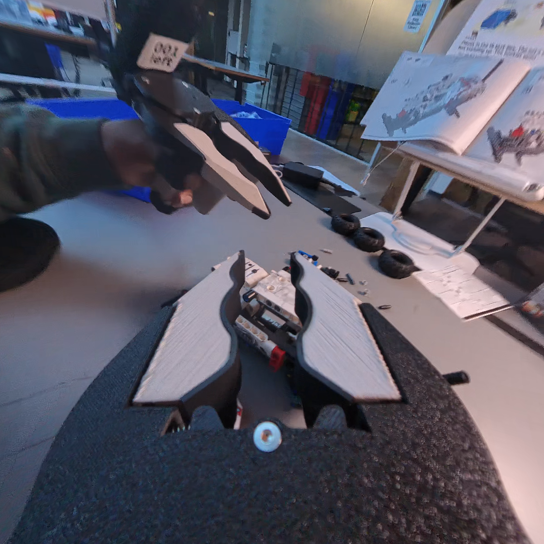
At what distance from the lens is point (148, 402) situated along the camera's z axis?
0.200 ft

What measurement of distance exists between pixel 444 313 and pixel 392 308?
85 mm

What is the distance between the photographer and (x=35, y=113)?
236 mm

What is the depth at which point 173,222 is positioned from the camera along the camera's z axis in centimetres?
39.0

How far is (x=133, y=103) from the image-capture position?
0.646ft

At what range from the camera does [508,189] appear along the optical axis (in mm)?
341

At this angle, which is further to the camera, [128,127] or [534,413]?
[534,413]

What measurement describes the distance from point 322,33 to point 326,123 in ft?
4.016

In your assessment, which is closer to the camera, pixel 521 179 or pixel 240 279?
pixel 240 279

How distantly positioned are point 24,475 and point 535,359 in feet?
1.730

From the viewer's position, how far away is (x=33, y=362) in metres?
0.193

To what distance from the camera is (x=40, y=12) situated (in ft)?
7.599

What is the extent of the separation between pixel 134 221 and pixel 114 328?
0.654ft

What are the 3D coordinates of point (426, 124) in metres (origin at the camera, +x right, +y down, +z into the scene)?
(0.243, -0.231, 0.395)

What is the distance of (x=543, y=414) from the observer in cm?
25.8

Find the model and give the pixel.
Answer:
(269, 306)

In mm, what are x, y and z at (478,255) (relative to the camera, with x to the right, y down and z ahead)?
(1807, -142, 2165)

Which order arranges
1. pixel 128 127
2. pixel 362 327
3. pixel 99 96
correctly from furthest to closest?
1. pixel 99 96
2. pixel 128 127
3. pixel 362 327
